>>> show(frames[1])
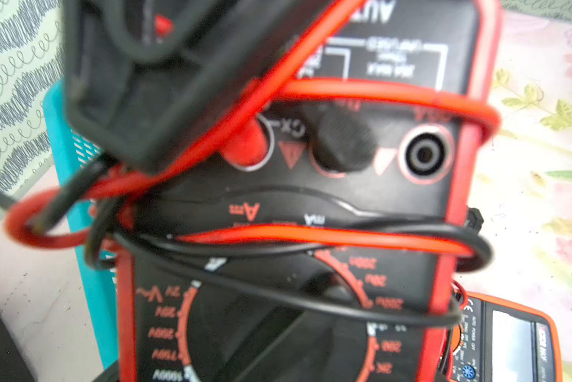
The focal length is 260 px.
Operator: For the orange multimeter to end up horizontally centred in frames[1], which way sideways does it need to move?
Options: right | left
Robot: left
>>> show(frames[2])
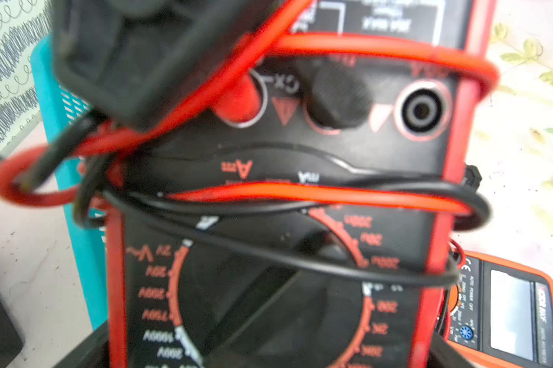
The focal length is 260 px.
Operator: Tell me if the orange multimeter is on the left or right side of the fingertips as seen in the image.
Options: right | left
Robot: right
